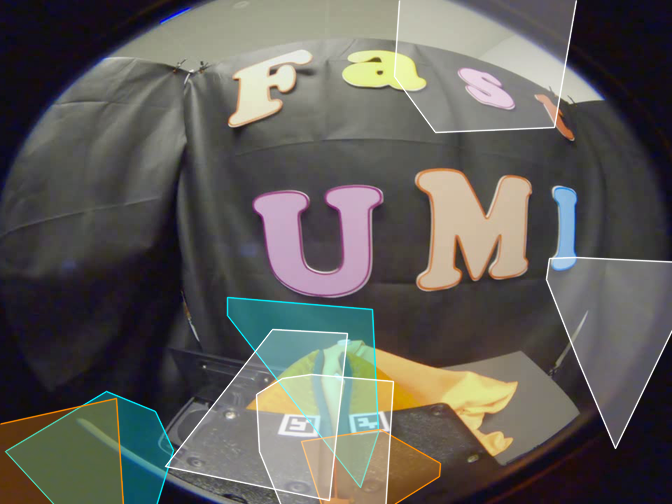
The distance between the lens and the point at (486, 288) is 47 cm.
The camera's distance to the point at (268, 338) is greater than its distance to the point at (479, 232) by 15 cm.
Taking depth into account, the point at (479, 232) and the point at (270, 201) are 49 cm apart.
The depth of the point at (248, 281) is 58 cm.
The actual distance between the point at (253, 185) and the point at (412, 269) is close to 44 cm.
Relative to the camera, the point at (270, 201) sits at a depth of 52 cm.
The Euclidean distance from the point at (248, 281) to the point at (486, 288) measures 62 cm.
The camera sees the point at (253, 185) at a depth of 52 cm.
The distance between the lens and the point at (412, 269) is 49 cm.
